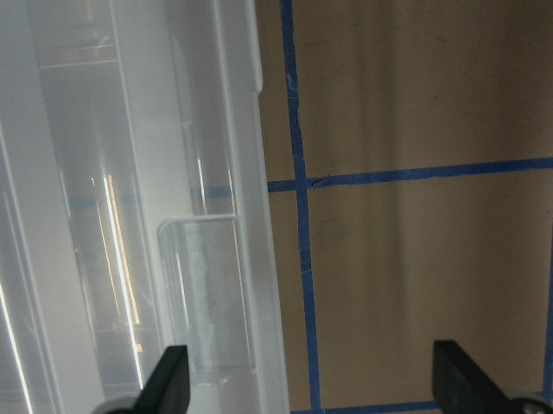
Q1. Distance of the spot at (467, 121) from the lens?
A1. approximately 35.8 cm

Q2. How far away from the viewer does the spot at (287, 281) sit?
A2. approximately 38.7 cm

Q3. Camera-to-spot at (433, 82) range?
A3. approximately 35.1 cm

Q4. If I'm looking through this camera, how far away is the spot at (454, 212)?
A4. approximately 37.4 cm

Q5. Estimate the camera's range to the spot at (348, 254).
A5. approximately 38.2 cm

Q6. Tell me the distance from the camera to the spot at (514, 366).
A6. approximately 40.6 cm

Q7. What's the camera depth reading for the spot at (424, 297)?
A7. approximately 39.1 cm

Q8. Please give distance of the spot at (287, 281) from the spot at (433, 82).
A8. approximately 22.4 cm

